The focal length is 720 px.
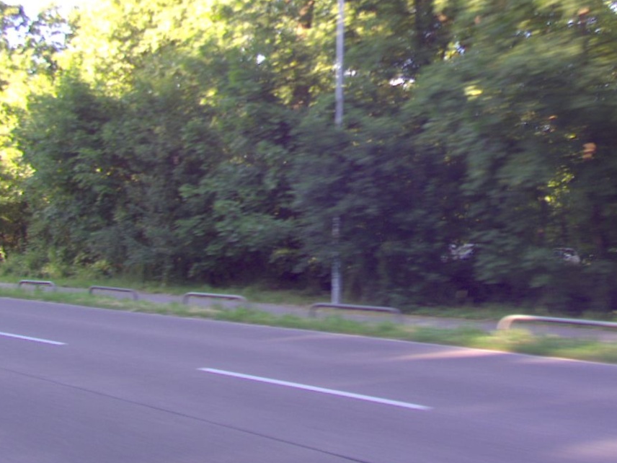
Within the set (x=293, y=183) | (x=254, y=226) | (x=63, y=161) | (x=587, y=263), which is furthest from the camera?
(x=63, y=161)

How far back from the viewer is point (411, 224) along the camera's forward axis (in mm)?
14262

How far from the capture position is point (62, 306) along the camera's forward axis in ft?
54.7

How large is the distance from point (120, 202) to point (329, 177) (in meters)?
10.8

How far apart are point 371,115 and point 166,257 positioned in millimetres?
8403

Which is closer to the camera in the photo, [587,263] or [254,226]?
[587,263]

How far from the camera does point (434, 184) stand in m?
14.5

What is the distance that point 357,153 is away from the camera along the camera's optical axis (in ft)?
45.9

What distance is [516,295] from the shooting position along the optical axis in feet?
65.8

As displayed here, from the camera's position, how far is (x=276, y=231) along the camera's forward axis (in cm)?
1731

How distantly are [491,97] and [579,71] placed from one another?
1.42m

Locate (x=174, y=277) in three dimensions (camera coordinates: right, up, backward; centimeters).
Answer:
(-387, -130, -2158)

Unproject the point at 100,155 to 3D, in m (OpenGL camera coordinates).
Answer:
(-6.28, 2.26, -22.58)

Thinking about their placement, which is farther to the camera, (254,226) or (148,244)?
(148,244)

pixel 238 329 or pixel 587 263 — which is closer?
pixel 238 329

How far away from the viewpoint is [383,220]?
1456cm

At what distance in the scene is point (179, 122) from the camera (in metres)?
21.6

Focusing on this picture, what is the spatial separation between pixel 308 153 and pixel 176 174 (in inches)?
241

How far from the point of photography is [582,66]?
10.6m

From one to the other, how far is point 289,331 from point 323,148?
473cm

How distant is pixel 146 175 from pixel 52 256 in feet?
24.7

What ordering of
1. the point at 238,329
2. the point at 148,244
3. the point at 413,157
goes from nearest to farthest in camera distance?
the point at 238,329 → the point at 413,157 → the point at 148,244

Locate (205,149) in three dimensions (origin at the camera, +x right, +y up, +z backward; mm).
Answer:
(-2774, 2160, -19887)
